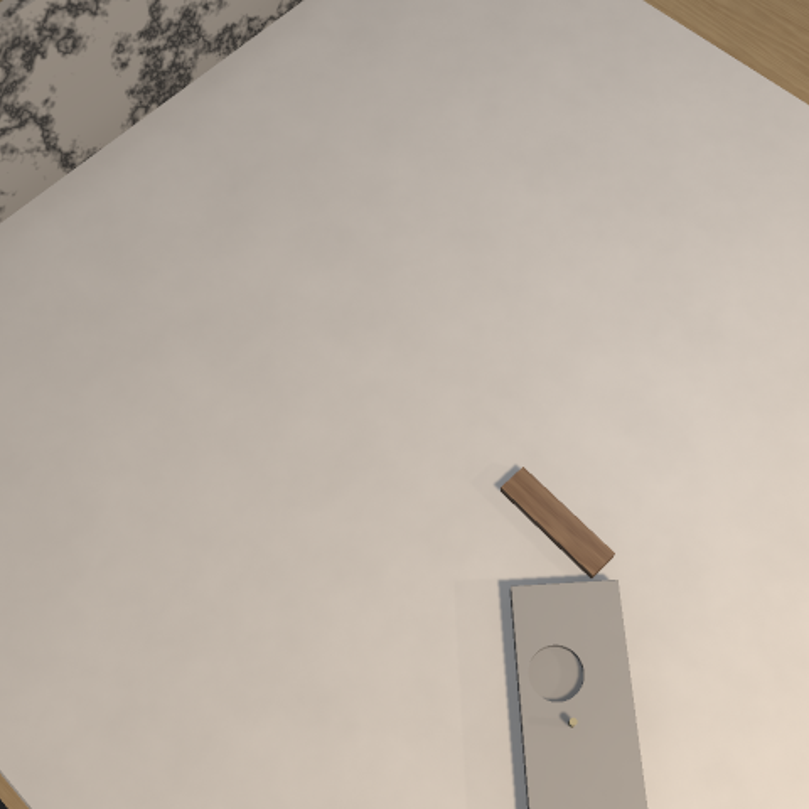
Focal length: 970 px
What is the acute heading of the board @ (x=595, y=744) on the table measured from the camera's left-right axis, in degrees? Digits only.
88
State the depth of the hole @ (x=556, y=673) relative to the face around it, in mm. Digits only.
8
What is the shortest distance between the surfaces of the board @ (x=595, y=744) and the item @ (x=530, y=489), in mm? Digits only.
6
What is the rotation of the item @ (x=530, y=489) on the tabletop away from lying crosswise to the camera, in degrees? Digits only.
48
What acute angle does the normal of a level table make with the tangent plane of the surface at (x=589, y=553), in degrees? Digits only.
90
